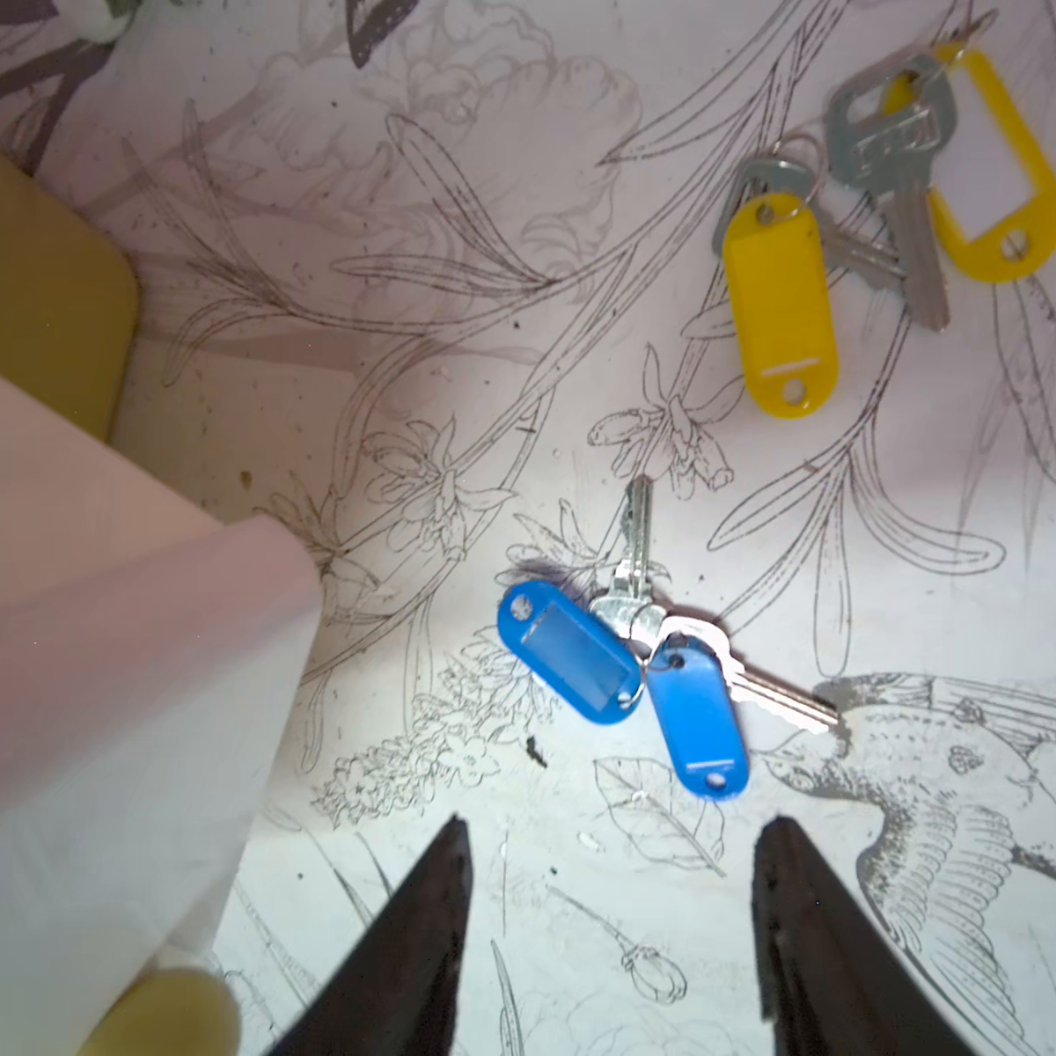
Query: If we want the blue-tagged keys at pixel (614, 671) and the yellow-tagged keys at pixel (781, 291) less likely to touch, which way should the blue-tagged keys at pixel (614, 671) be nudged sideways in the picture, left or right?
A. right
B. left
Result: B.
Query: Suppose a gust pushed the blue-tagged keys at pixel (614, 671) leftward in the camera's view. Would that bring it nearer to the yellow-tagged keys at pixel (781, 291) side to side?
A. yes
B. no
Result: B.
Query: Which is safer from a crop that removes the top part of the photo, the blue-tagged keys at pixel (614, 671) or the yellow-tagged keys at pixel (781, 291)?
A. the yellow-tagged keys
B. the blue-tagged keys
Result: B.
